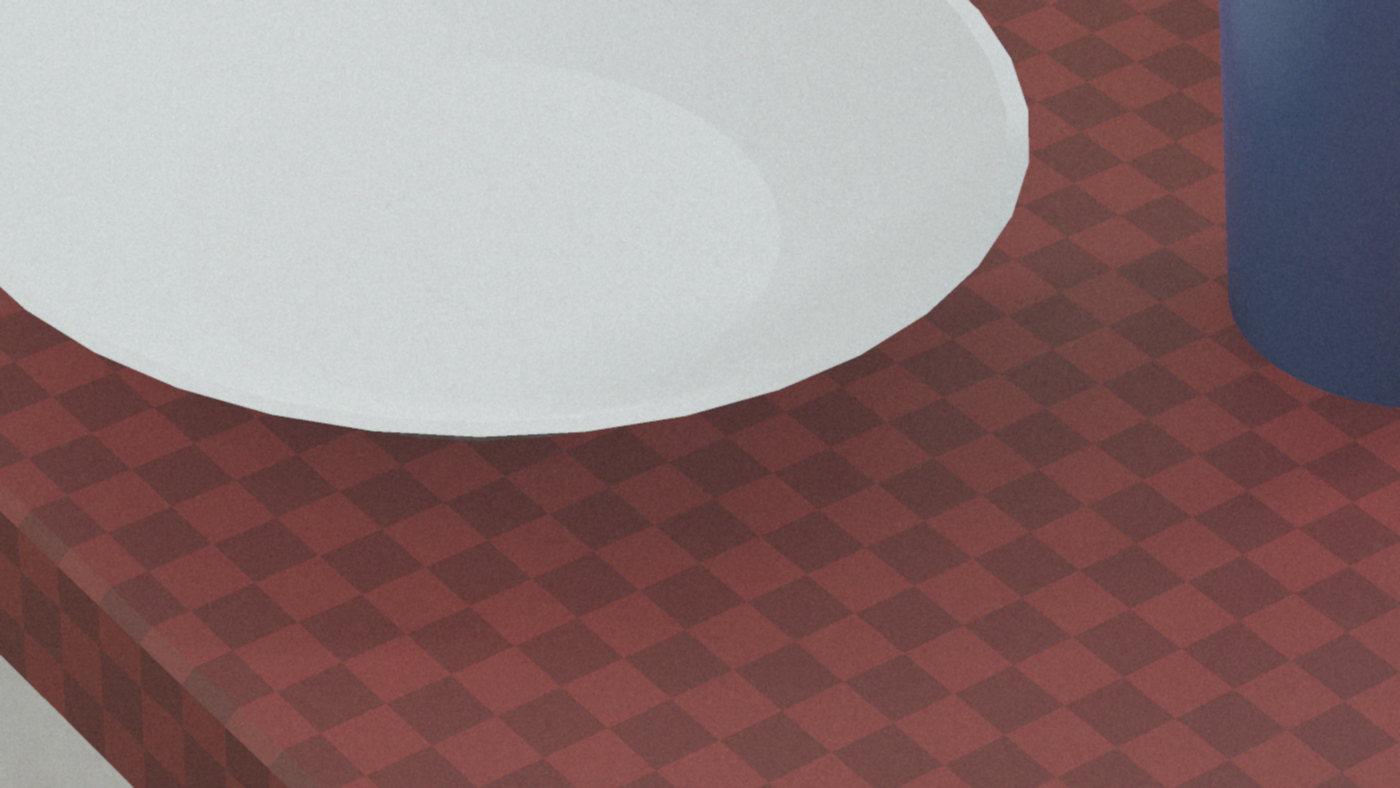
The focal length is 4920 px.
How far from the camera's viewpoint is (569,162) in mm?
707

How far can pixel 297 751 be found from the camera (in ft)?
1.989

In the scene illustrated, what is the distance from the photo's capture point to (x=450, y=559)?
2.094 feet

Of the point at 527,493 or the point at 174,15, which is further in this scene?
the point at 174,15

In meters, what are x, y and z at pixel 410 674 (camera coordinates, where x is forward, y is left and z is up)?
(0.619, 0.036, -0.035)

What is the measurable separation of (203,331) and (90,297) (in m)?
0.018

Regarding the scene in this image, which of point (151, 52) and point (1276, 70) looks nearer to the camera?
point (1276, 70)

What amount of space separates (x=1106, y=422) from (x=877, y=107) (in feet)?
0.213

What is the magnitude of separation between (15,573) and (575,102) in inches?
4.75

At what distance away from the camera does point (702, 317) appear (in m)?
0.677

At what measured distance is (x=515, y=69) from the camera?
0.727 m

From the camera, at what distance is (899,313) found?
645mm

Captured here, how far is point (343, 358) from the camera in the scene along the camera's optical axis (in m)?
0.667

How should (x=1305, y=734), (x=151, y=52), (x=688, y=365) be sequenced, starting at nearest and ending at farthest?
(x=1305, y=734) → (x=688, y=365) → (x=151, y=52)

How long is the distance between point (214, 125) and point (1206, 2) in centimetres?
15.6

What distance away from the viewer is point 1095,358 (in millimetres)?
679

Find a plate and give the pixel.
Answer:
(497, 196)

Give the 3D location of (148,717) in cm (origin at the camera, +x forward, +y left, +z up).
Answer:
(63.1, 7.1, -4.1)
